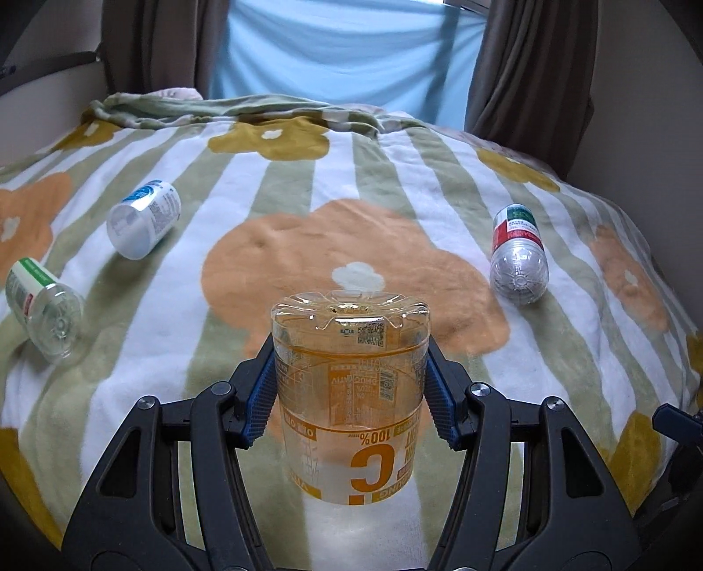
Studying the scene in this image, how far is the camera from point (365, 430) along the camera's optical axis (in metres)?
0.08

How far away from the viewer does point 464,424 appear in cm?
6.4

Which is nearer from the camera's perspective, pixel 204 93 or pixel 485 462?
pixel 485 462

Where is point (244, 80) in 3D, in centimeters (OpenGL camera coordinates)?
(-43.8, 77.9, -84.5)

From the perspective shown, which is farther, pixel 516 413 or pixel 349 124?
pixel 349 124

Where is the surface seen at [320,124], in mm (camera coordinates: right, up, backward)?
(-69, 327, -542)

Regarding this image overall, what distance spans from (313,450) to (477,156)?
2.008 feet

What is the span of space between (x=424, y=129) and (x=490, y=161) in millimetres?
186

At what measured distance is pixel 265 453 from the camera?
4.80 inches

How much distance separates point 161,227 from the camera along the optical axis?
0.704ft

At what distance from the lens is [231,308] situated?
191 millimetres

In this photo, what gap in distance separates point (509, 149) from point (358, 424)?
45.79 inches

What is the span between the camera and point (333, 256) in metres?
0.26

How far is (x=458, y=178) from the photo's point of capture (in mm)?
435

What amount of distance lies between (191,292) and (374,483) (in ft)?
0.63

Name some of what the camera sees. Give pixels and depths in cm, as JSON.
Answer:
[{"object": "flowered blanket", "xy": [395, 185], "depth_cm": 40.5}]

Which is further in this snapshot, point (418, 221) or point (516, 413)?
point (418, 221)

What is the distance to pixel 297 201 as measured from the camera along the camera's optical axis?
33.0cm
